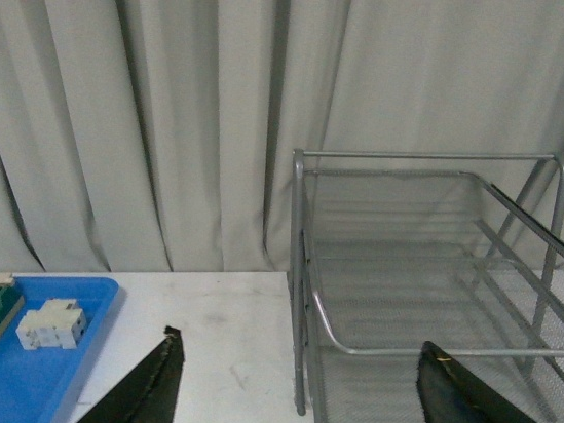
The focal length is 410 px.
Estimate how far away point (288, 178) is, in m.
0.57
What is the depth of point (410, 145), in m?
0.55
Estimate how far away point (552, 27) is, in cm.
47.1
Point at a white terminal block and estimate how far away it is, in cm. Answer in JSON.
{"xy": [54, 325], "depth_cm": 52.9}
